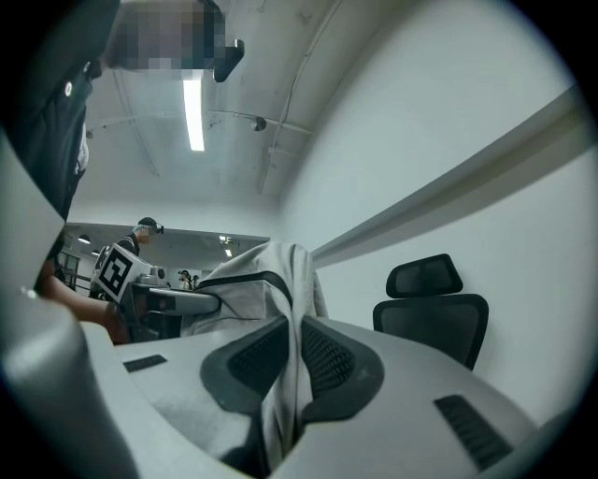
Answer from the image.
how far is pixel <304, 196> from pixel <353, 302> in real life
A. 211.0 cm
B. 333.8 cm
C. 528.0 cm
D. 133.4 cm
D.
Depth of pixel <217, 248> from the viewer?
A. 529.6 cm
B. 1042.0 cm
C. 742.8 cm
D. 377.5 cm
D.
How far away does pixel <336, 313> sit from the point where this was shot?
A. 196.0 cm
B. 66.3 cm
C. 114.0 cm
D. 38.6 cm
C.
Which has the larger depth value, pixel <267, 174> or pixel <359, 265>?
A. pixel <267, 174>
B. pixel <359, 265>
A.
Which of pixel <380, 181> and pixel <304, 196> is the camera farther from?
A. pixel <304, 196>
B. pixel <380, 181>
A.
Pixel <353, 302> — depth?
A. 202.9 cm
B. 874.5 cm
C. 97.7 cm
D. 421.2 cm
C.
How far are pixel <336, 313> and pixel <267, 174> from each other?
A. 142.6 cm
B. 245.1 cm
B.
What is the true 3D distance from pixel <217, 248> to pixel <380, 181>?
A. 424.6 cm
B. 674.0 cm
A.
